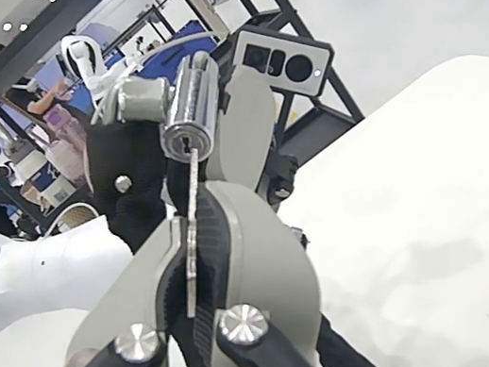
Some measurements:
**Question:** Tell me the width of the silver lock barrel at pixel x=189, y=127 in the real world. I need it in inches. Number only.
**Answer:** 0.7

**Question:** What's the distance to the silver lock barrel at pixel x=189, y=127 from the camera position? I need it in inches. Number only.
**Answer:** 6.0

